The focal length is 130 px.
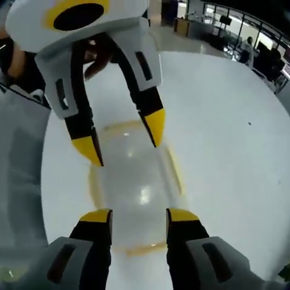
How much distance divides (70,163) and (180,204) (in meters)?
0.232

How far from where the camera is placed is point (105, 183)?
0.720 ft

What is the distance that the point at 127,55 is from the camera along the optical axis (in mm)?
81

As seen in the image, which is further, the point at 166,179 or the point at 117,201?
the point at 166,179

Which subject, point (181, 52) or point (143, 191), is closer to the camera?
point (143, 191)

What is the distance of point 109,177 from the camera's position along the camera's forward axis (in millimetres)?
225

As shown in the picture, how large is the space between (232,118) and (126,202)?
35.8 centimetres

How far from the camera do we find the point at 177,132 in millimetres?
274

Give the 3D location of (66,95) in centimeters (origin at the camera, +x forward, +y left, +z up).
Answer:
(8.6, 6.5, 4.2)

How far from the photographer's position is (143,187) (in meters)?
0.218

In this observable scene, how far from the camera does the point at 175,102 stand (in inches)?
12.60

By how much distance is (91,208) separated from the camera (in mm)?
196

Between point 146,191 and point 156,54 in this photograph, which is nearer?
point 156,54

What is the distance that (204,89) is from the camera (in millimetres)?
363

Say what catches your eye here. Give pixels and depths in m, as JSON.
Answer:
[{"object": "container", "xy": [133, 181], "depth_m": 0.223}]

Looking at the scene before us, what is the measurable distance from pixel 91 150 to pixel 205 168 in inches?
8.44

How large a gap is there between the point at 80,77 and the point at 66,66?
1.9 centimetres

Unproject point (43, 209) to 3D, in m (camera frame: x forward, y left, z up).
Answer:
(0.181, 0.215, -0.138)
